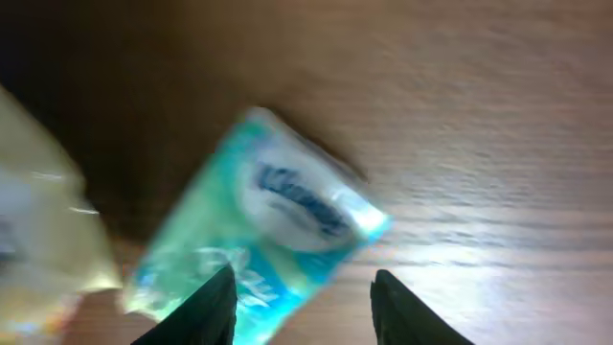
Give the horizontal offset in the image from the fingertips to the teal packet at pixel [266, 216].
left by 0.010 metres
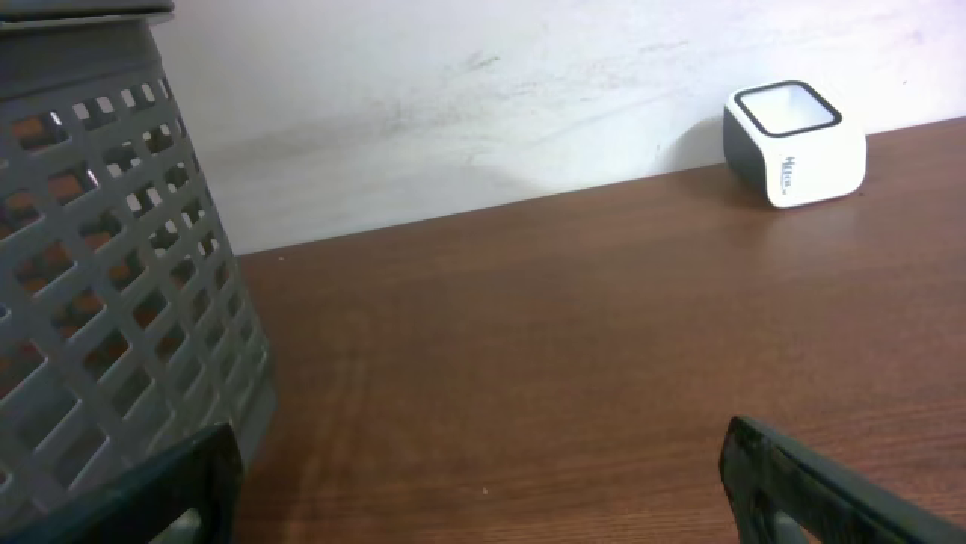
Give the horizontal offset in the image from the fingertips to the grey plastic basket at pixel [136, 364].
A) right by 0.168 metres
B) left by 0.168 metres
B)
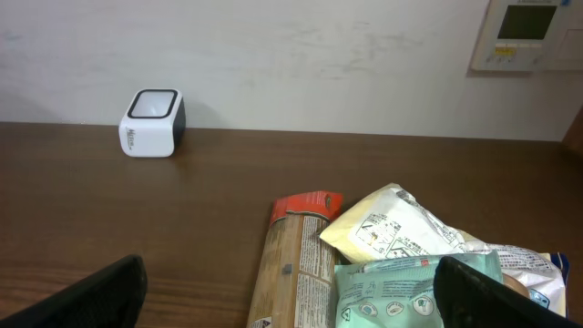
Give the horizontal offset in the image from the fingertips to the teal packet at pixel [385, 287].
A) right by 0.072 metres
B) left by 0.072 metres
A)
